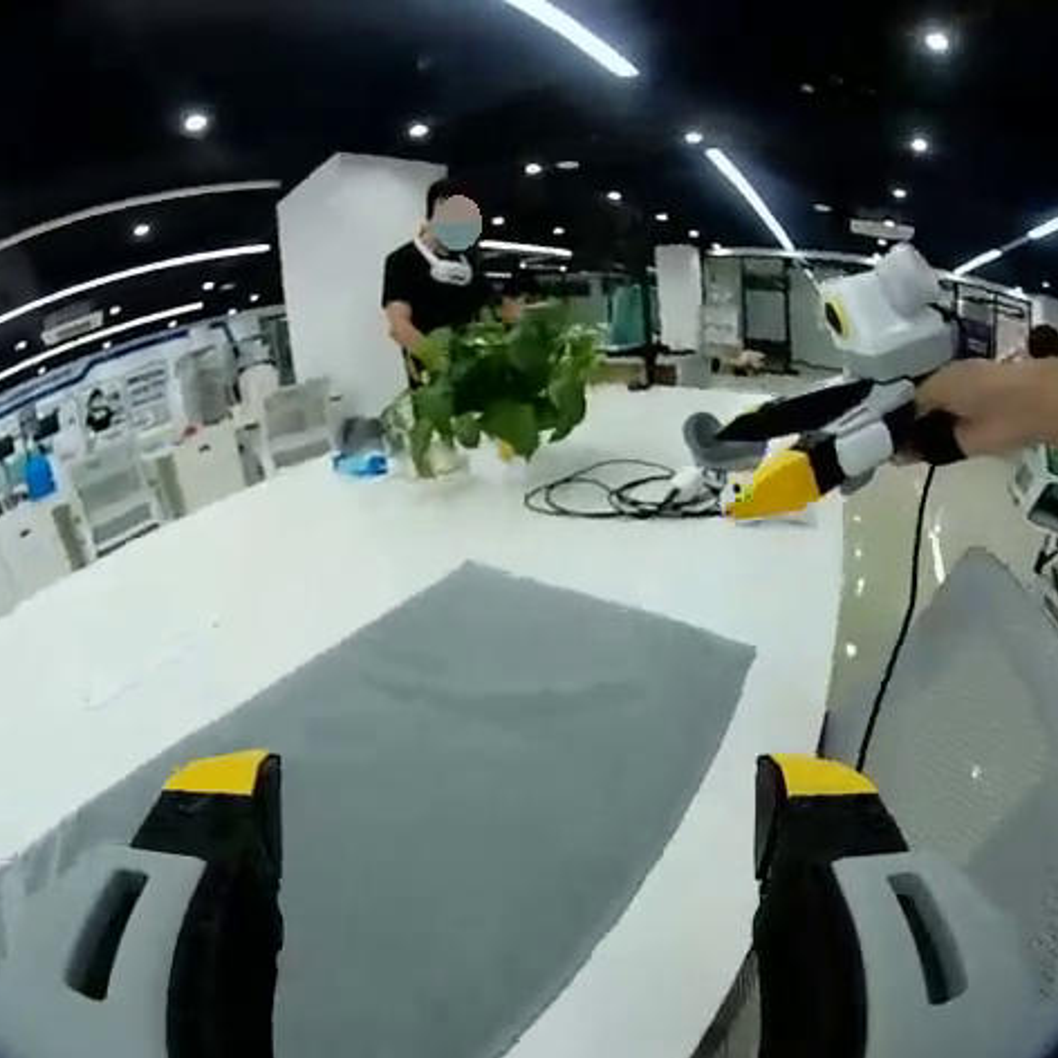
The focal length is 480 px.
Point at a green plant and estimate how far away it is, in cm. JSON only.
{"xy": [507, 382], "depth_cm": 69.9}
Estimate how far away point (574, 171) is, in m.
3.51
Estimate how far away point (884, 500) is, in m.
2.51
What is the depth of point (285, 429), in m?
2.50
